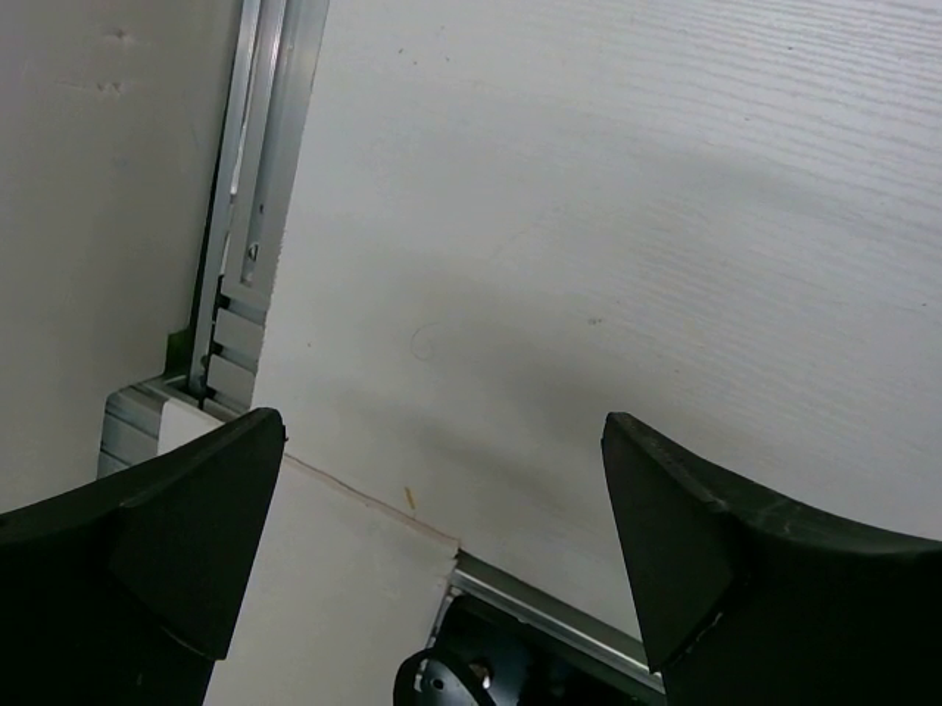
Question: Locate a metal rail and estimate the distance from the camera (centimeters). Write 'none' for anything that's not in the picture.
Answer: 252,221, 31cm

